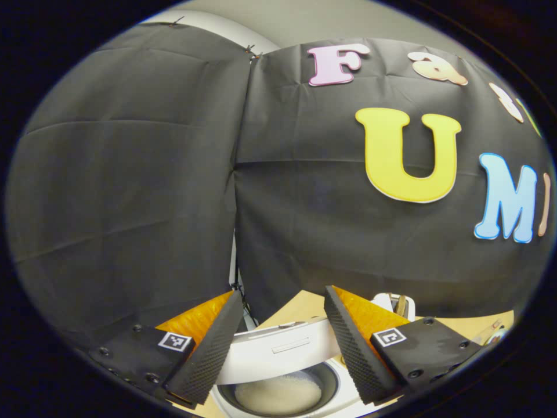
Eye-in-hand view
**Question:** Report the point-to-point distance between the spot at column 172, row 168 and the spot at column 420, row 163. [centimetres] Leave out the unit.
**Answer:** 83.4

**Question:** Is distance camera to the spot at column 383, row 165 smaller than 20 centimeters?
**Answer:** No.

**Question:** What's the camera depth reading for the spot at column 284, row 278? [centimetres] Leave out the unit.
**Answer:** 76.4

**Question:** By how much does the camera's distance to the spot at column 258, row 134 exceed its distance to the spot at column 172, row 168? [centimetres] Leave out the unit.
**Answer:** 17.0

